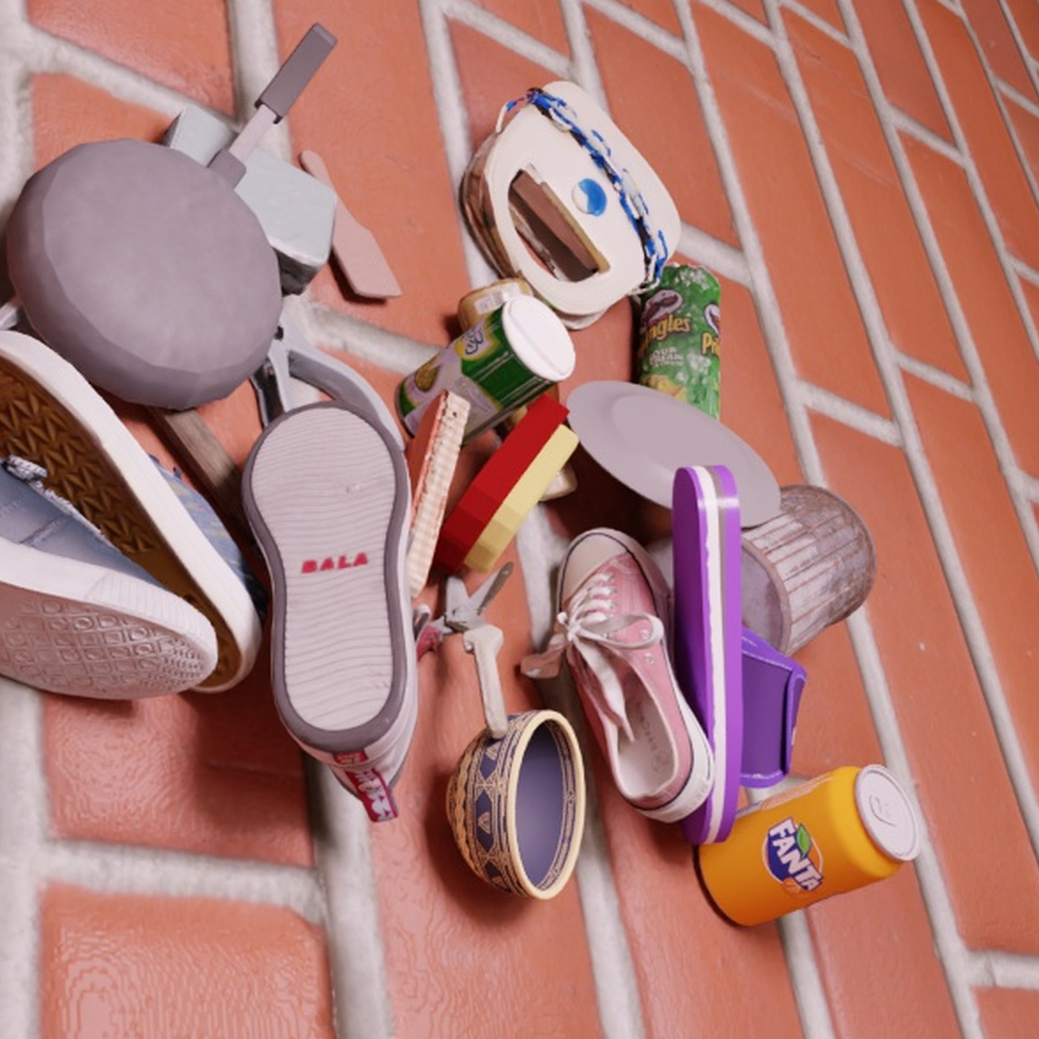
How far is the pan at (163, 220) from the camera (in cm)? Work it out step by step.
Edge pixels: (325, 29), (95, 387)
Physical span across the line of sight: about 27.2 cm
Span in the image = sqrt((325 - 95)^2 + (387 - 29)^2) = 426 px
Focal length: about 1620 px
Depth = focal length * physical span / span in the image = 1620 * 27.2 / 426 = 103.4 cm
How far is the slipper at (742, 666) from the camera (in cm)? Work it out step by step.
Edge pixels: (709, 467), (726, 838)
Physical span across the line of sight: about 25.4 cm
Span in the image = sqrt((726 - 709)^2 + (838 - 467)^2) = 371 px
Depth = focal length * physical span / span in the image = 1620 * 25.4 / 371 = 110.9 cm
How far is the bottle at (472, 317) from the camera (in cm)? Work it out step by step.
Edge pixels: (489, 283), (542, 501)
Physical span across the line of sight: about 17.0 cm
Span in the image = sqrt((542 - 489)^2 + (501 - 283)^2) = 224 px
Depth = focal length * physical span / span in the image = 1620 * 17.0 / 224 = 122.9 cm
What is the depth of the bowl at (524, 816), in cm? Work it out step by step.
Edge pixels: (529, 710), (529, 898)
Physical span across the line of sight: about 11.6 cm
Span in the image = 898 - 710 = 188 px
Depth = focal length * physical span / span in the image = 1620 * 11.6 / 188 = 100.0 cm
